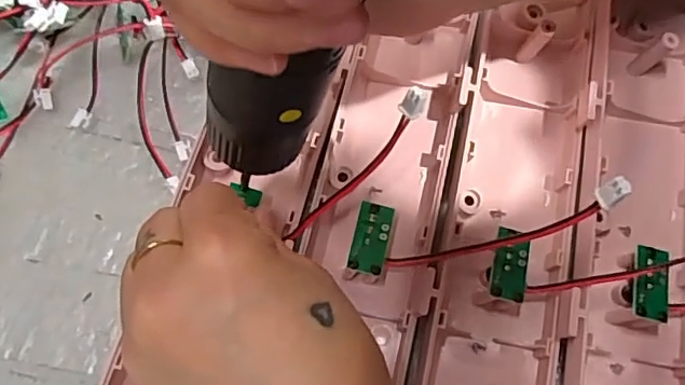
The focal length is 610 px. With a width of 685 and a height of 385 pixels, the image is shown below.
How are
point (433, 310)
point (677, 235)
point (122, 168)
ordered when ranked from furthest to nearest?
point (122, 168) > point (677, 235) > point (433, 310)

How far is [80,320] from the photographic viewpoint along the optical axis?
0.842ft

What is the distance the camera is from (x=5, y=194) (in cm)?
27.8

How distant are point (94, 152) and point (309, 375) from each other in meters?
0.171

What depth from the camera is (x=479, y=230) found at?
264mm

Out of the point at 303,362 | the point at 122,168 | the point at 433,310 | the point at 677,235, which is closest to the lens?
the point at 303,362

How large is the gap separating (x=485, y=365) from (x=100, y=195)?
18.4 cm

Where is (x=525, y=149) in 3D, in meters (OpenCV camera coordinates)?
(0.084, -0.020, 0.276)

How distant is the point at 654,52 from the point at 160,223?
0.235 metres

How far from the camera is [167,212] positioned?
201 mm

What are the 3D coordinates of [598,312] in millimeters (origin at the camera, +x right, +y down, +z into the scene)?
(108, 51, 251)

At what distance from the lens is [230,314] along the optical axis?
0.540 ft

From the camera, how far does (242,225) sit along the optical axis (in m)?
0.176

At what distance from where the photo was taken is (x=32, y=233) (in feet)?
0.889

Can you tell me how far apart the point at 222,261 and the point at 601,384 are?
16.4 centimetres

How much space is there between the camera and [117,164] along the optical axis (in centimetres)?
28.2

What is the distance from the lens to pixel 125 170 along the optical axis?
11.04 inches

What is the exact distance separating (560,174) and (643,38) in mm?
85

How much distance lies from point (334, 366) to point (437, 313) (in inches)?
2.72

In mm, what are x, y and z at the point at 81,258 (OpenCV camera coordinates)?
(-113, 29, 266)

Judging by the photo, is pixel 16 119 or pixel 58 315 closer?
pixel 58 315

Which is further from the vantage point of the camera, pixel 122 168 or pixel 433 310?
pixel 122 168

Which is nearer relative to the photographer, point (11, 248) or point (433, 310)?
point (433, 310)
